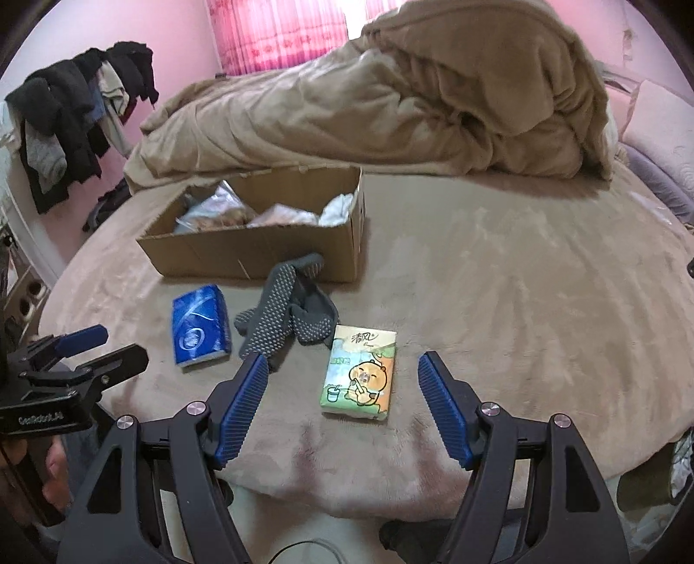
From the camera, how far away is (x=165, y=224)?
0.286 metres

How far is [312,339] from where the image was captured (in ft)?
0.700

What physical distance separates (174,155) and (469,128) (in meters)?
0.660

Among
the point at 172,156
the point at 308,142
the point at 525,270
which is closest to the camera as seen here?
the point at 525,270

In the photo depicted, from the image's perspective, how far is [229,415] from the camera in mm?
73

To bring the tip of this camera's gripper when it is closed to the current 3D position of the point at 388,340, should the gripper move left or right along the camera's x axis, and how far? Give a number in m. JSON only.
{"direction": "right", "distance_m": 0.032}

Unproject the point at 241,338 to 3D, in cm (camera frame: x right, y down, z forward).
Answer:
(-9.2, 4.9, 22.7)

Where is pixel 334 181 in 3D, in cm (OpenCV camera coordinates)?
(-1.0, -12.0, 29.7)

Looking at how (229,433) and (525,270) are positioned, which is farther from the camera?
(525,270)

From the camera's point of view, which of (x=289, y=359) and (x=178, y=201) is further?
(x=178, y=201)

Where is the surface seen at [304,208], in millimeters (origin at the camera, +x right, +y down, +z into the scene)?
(-49, -96, 325)

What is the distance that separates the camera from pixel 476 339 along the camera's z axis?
19.8cm

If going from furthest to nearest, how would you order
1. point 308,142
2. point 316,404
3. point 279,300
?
point 308,142
point 279,300
point 316,404

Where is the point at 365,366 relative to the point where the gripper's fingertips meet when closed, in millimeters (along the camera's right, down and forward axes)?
(14, 20, 48)

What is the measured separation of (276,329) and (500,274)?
0.220 meters

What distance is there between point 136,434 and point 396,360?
0.179 m

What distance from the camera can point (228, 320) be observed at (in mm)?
240

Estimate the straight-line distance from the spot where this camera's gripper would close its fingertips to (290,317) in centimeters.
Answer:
9.4

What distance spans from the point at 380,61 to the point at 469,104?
16.4 centimetres

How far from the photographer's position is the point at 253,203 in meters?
0.330

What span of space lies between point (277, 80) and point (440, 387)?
732 millimetres

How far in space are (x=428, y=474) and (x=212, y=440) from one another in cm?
15.1

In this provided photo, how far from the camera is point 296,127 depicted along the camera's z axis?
0.400 meters

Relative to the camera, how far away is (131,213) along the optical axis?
19.37 inches

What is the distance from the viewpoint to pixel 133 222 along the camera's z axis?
1.455 feet

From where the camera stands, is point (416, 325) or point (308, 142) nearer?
point (416, 325)

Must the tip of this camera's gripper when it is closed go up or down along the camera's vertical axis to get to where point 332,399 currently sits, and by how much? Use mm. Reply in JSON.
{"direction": "down", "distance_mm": 40}
